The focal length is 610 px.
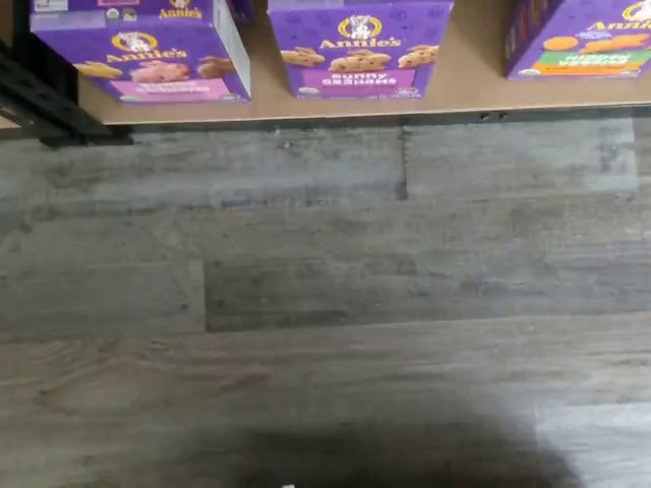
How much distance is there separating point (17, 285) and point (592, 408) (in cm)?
66.9

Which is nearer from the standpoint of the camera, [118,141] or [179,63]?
[179,63]

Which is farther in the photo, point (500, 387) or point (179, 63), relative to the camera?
point (500, 387)

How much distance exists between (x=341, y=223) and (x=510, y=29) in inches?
10.64

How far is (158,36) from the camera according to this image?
482mm

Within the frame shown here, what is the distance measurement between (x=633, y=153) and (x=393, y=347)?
354mm

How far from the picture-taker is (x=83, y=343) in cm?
71.2

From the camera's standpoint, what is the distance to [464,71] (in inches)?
25.75

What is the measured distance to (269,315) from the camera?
706 millimetres

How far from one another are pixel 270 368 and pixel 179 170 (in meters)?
0.256

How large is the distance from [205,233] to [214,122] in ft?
0.421

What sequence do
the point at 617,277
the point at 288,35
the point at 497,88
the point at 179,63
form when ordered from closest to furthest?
the point at 288,35, the point at 179,63, the point at 497,88, the point at 617,277

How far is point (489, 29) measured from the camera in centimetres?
65.8

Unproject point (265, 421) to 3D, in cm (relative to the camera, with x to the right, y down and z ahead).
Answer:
(-7.7, 18.8, 69.5)

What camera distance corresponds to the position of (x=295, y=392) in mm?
696

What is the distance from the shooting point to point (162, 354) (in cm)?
70.8

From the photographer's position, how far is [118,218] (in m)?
0.725

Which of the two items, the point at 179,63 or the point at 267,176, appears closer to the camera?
the point at 179,63

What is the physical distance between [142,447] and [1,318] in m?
0.224

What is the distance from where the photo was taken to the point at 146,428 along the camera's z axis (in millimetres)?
700

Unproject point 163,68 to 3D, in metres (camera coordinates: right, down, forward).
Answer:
(-0.151, -0.164, 0.545)

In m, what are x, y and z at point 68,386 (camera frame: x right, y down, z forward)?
(-0.305, 0.151, 0.708)

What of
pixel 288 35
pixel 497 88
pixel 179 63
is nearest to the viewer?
pixel 288 35
